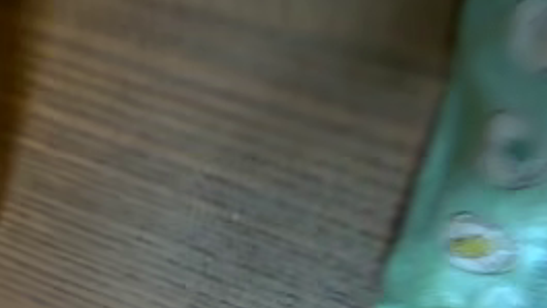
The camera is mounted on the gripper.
the camera and the surface at (517, 261) more than 0.22 metres apart? Answer yes or no. no
What depth would a depth sensor at the camera report for the surface at (180, 19)? around 0.137 metres
The surface at (347, 151) and the surface at (244, 244): distance? around 0.033 metres
Find the depth of the surface at (444, 226). around 0.143 metres
How far apart, point to point, are the surface at (333, 116) and the surface at (444, 226)? around 0.032 metres
